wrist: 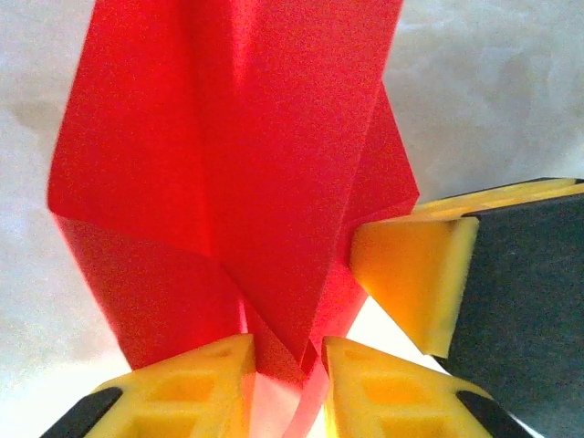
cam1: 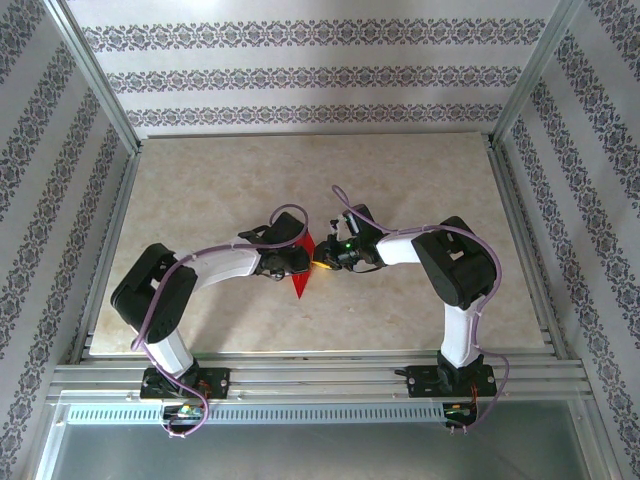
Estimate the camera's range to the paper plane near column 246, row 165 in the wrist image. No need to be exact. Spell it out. nine centimetres
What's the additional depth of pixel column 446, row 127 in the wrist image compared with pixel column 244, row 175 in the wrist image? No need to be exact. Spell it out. four centimetres
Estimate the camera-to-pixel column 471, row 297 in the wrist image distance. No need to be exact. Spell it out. seven centimetres
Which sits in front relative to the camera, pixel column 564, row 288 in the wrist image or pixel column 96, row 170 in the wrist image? pixel column 564, row 288 in the wrist image
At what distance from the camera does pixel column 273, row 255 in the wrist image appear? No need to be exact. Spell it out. nine centimetres
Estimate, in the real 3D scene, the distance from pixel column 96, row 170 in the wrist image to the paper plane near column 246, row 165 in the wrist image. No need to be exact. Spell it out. four centimetres
